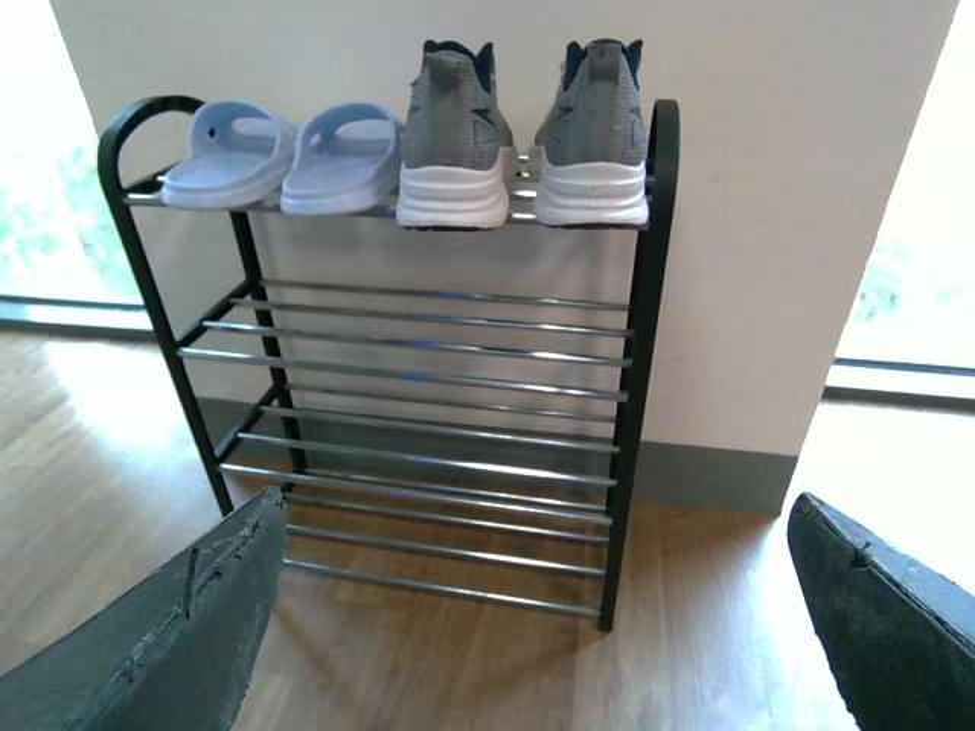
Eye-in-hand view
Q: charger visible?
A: No
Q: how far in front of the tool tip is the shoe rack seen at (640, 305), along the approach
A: Depth-wise, along the approach, the shoe rack seen at (640, 305) lies in front of the fingers by 15.1 inches.
